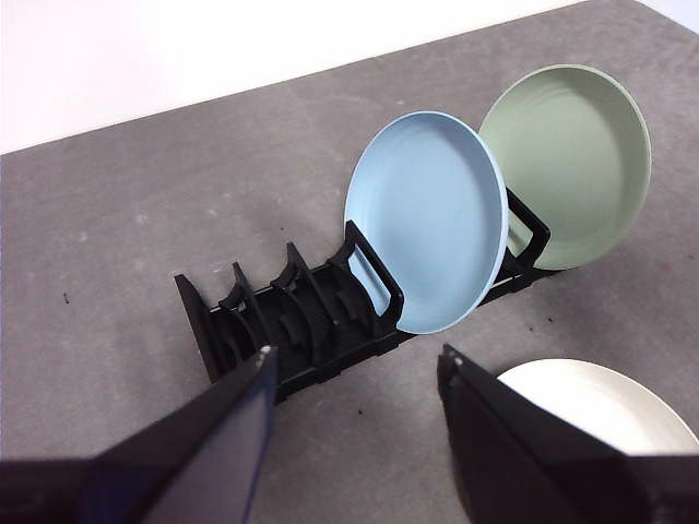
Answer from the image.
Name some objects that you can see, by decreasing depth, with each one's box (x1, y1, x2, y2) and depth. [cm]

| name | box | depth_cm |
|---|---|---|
| light green plate | [479, 66, 651, 270] | 50.1 |
| black dish rack | [175, 189, 555, 402] | 48.2 |
| light blue plate | [345, 111, 508, 334] | 47.1 |
| white plate | [499, 359, 699, 455] | 44.4 |

